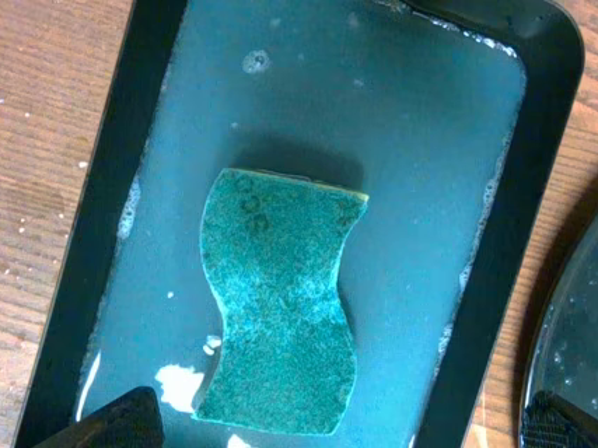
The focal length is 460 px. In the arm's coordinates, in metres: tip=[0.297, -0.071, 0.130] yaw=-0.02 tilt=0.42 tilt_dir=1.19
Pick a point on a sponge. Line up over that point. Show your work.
Sponge: pixel (282, 315)
Where the gripper would land: (302, 312)
Offset right in the image ≈ -0.009 m
Offset up in the image ≈ -0.001 m
Image right, in the arm's axes = (cos(yaw), sin(yaw)) = (cos(-0.02), sin(-0.02)) = (1.000, -0.020)
Image up, in the arm's axes = (-sin(yaw), cos(yaw)) = (0.020, 1.000)
Move = offset right * image right + offset up * image up = -0.009 * (1.000, -0.020) + (-0.001) * (0.020, 1.000) = (-0.009, -0.001) m
New position = tip + move = (0.297, -0.071) + (-0.009, -0.001) = (0.288, -0.072) m
Length of the move = sqrt((-0.009)^2 + (-0.001)^2) = 0.009 m
Lined up to begin with (within 0.02 m)? 0.009 < 0.02, so yes
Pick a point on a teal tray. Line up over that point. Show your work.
Teal tray: pixel (454, 167)
Where the gripper would land: (302, 312)
Offset right in the image ≈ 0.080 m
Offset up in the image ≈ 0.070 m
Image right, in the arm's axes = (cos(yaw), sin(yaw)) = (cos(-0.02), sin(-0.02)) = (1.000, -0.020)
Image up, in the arm's axes = (-sin(yaw), cos(yaw)) = (0.020, 1.000)
Move = offset right * image right + offset up * image up = 0.080 * (1.000, -0.020) + 0.070 * (0.020, 1.000) = (0.081, 0.068) m
New position = tip + move = (0.297, -0.071) + (0.081, 0.068) = (0.378, -0.003) m
Length of the move = sqrt(0.081^2 + 0.068^2) = 0.106 m
Lined up to begin with (within 0.02 m)? 0.106 >= 0.02, so no
